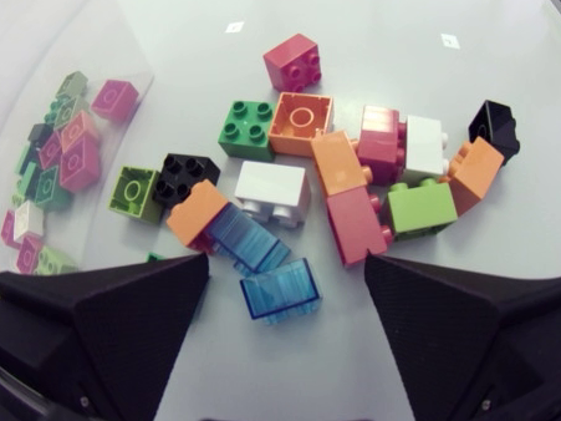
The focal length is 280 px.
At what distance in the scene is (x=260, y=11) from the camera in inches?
8.79

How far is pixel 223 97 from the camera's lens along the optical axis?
19.6 centimetres

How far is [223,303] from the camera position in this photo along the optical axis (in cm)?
15.3

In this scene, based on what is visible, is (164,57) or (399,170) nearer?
(399,170)

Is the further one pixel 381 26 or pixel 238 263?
pixel 381 26

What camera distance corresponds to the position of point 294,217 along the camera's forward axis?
143 mm

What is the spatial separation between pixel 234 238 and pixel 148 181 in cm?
8.3

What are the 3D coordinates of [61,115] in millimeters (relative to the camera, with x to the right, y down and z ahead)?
(-142, -58, 134)

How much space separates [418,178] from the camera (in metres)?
0.127

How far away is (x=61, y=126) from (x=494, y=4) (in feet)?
1.390

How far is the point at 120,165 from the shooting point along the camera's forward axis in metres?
0.198

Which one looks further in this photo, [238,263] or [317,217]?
[317,217]

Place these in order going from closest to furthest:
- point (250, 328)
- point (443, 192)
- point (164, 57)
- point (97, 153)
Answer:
point (443, 192), point (250, 328), point (97, 153), point (164, 57)

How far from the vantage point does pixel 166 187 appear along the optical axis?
0.155 m

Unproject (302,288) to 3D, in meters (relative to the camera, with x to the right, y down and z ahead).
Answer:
(0.009, 0.033, 0.117)

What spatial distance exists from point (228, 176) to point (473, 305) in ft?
0.504

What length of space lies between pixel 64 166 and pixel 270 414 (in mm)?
200

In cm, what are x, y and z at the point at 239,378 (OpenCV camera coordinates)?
(-2.3, 9.5, 13.8)

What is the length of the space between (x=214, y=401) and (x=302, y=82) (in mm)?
210

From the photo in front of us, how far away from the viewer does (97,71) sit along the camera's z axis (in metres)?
0.153

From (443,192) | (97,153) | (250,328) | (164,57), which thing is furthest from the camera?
(164,57)

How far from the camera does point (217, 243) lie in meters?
0.139
